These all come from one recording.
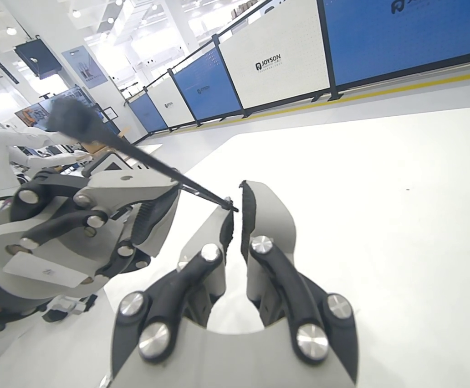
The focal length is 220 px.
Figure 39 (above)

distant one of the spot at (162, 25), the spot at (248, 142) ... The spot at (162, 25)
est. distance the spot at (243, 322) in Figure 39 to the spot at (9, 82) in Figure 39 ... 6.51 m
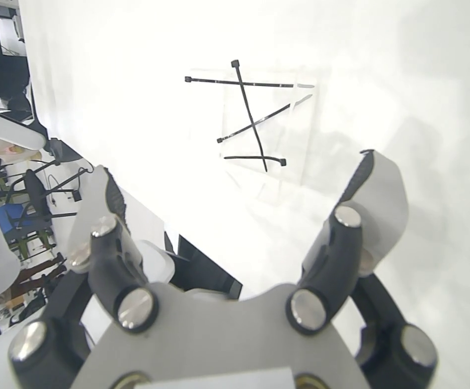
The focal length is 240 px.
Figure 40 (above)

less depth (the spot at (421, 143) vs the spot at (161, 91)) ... The spot at (421, 143)
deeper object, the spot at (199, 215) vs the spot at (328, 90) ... The spot at (199, 215)
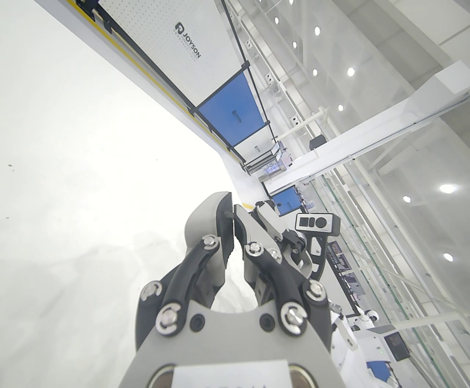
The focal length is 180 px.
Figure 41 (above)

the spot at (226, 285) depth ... 0.35 m
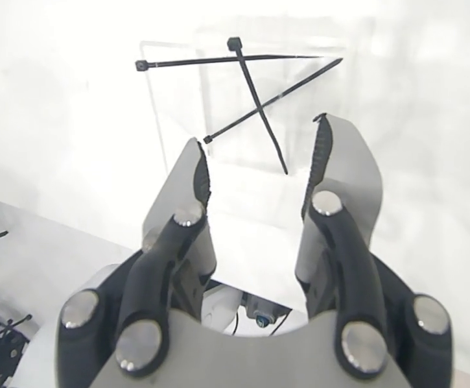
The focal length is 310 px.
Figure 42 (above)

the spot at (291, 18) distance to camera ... 0.13 m
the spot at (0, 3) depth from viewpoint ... 0.20 m
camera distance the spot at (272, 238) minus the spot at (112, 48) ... 0.05 m
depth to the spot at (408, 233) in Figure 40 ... 0.16 m
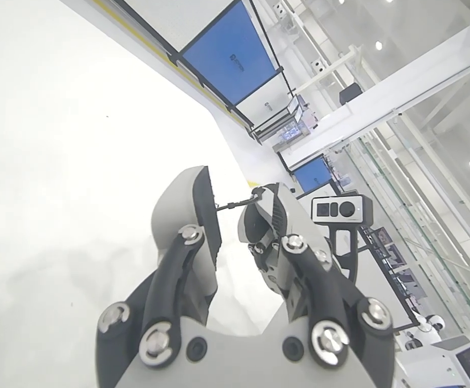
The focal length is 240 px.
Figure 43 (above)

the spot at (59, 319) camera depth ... 0.17 m
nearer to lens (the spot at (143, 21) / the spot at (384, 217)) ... The spot at (143, 21)
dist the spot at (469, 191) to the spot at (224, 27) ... 4.93 m
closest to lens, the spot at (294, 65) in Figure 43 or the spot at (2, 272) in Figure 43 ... The spot at (2, 272) in Figure 43
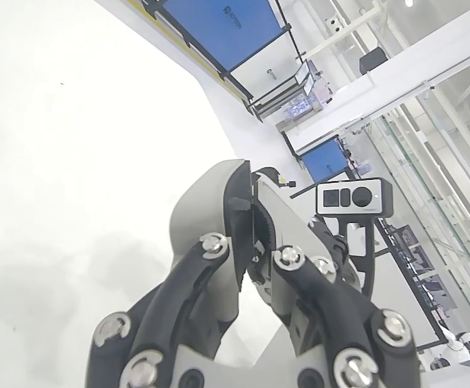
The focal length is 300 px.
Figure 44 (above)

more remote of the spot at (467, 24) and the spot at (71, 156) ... The spot at (467, 24)
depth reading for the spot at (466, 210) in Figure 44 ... 4.52 m
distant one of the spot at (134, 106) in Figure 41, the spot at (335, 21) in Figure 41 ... The spot at (335, 21) in Figure 41
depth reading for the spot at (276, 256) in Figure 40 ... 0.23 m
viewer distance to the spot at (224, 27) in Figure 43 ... 2.11 m
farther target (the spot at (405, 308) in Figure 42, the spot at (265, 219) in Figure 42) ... The spot at (265, 219) in Figure 42
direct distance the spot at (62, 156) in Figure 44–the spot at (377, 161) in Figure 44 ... 5.68 m
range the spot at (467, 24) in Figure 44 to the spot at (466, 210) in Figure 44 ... 3.13 m
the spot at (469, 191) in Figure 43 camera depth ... 3.88 m
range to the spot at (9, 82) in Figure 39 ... 4.26 m
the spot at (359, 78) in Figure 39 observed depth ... 2.01 m
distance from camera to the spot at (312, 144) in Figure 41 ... 4.10 m
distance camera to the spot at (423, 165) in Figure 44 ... 4.78 m
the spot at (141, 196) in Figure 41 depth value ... 0.26 m
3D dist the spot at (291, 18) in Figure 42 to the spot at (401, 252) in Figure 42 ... 0.15 m
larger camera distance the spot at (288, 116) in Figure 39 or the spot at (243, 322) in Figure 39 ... The spot at (288, 116) in Figure 39
